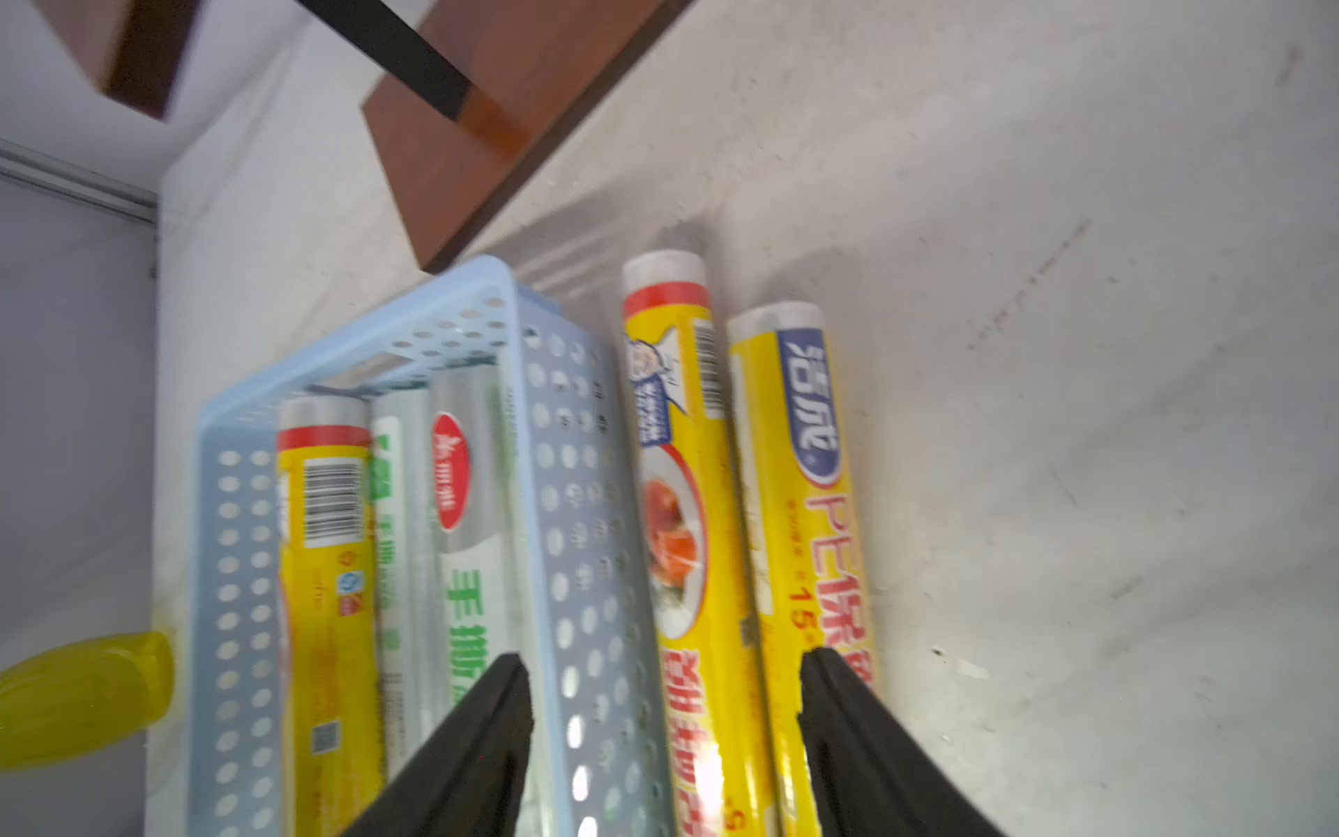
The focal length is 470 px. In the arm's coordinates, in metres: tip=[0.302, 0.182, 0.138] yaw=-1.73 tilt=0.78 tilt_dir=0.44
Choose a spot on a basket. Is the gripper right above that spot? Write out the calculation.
Basket: at (572, 448)
Where the gripper would land: (778, 597)
Offset right in the picture ~ -0.083 m
Offset up in the picture ~ 0.051 m
Picture right, in the arm's axes = (cos(yaw), sin(yaw)) = (cos(-1.73), sin(-1.73)) = (-0.159, -0.987)
Picture up, in the arm's axes = (-sin(yaw), cos(yaw)) = (0.987, -0.159)
Move = offset right * picture right + offset up * picture up = -0.083 * (-0.159, -0.987) + 0.051 * (0.987, -0.159) = (0.064, 0.074) m
Goal = tip + move = (0.302, 0.182) + (0.064, 0.074) = (0.366, 0.256) m
Distance to move = sqrt(0.064**2 + 0.074**2) = 0.098 m
Lined up (within 0.02 m)? 0.098 >= 0.02, so no
